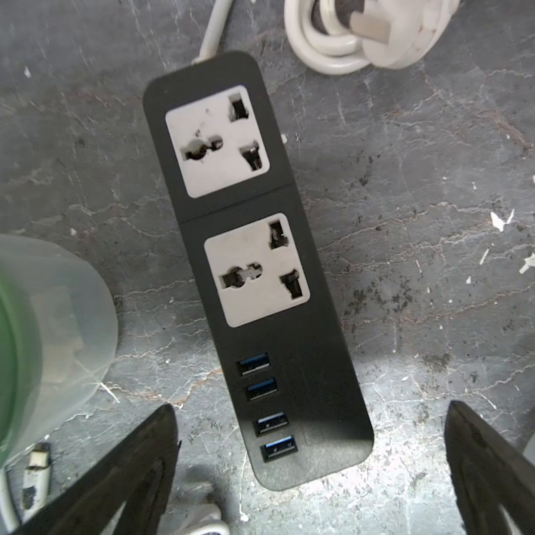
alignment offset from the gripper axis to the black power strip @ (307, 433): Left by 0.1 in / down by 0.7 in
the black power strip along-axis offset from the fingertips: 0.4 in
